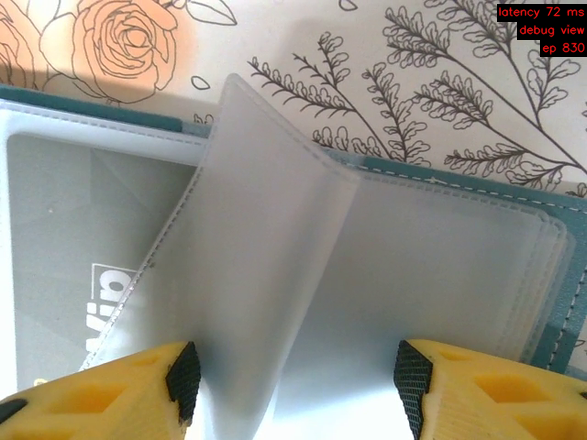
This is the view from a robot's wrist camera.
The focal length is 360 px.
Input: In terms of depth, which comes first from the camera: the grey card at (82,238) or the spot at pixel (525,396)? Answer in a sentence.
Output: Looking at the grey card at (82,238) and the spot at pixel (525,396), the camera sits closer to the spot at pixel (525,396).
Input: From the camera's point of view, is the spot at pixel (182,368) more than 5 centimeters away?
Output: Yes.
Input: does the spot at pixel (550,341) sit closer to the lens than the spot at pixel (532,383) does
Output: No.
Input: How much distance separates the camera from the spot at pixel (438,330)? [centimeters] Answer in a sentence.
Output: The distance from the camera to the spot at pixel (438,330) comes out to 9.2 centimeters.
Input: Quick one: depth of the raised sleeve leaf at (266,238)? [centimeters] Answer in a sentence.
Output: In camera coordinates, the raised sleeve leaf at (266,238) has a depth of 8.4 centimeters.
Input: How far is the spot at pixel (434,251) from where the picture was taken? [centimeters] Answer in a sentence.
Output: Measured from the camera, the spot at pixel (434,251) is 8.7 centimeters away.
